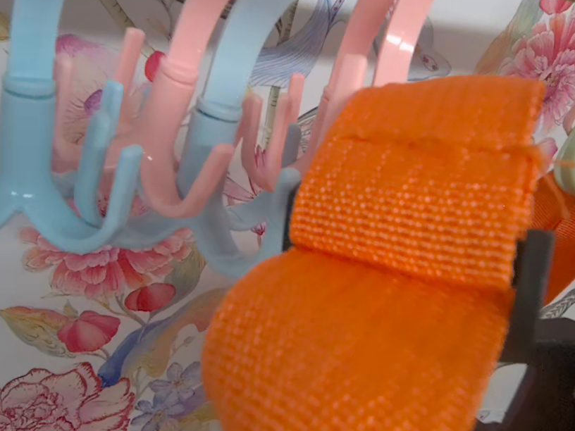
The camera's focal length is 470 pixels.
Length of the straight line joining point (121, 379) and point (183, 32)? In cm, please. 36.8 centimetres
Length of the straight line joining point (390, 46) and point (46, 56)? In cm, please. 8.8 centimetres
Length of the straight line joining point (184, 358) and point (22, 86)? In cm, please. 36.3 centimetres
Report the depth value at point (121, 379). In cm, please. 42.5 centimetres
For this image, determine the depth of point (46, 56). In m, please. 0.111 metres
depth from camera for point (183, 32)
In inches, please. 4.8 inches
